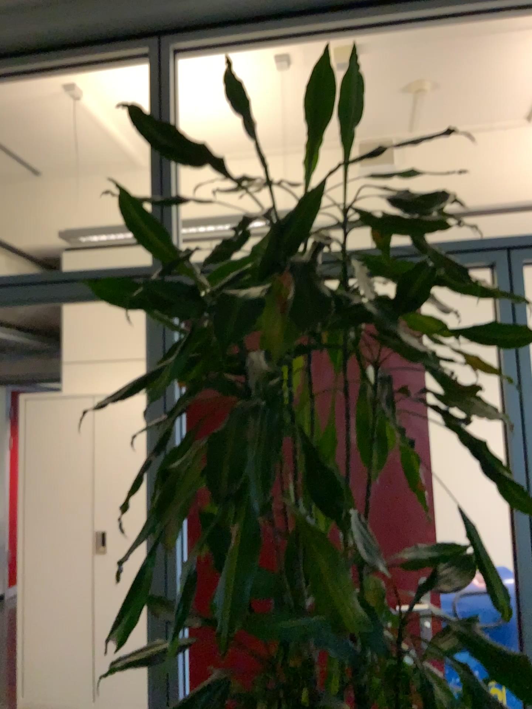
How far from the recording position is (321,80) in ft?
3.71

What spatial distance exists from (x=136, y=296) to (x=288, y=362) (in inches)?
11.4

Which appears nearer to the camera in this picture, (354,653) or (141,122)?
(141,122)

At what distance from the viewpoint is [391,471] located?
7.02 ft

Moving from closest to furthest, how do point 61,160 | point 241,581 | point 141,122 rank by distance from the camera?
point 241,581, point 141,122, point 61,160

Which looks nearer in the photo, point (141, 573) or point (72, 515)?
point (141, 573)

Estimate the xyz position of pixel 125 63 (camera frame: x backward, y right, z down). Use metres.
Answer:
(-2.15, -0.51, -1.02)

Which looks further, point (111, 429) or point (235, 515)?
point (111, 429)

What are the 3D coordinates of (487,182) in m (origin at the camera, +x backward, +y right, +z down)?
(-3.93, 1.47, -1.08)

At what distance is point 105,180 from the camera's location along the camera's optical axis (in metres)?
4.24

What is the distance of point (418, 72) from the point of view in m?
3.33

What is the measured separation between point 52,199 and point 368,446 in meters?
3.92

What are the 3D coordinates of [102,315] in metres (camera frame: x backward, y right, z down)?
(-4.41, -1.20, -0.23)

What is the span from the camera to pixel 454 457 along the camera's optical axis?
12.4 feet

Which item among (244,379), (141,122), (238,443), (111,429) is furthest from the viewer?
(111,429)

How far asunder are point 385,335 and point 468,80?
3.03 meters

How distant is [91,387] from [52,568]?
3.67 ft

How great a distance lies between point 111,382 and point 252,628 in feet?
10.1

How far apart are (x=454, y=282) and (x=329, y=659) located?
0.70 metres

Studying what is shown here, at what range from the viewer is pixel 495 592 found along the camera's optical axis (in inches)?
41.6

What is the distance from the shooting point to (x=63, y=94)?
3428 millimetres

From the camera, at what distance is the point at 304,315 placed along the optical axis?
892 millimetres

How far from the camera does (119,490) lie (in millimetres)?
3553
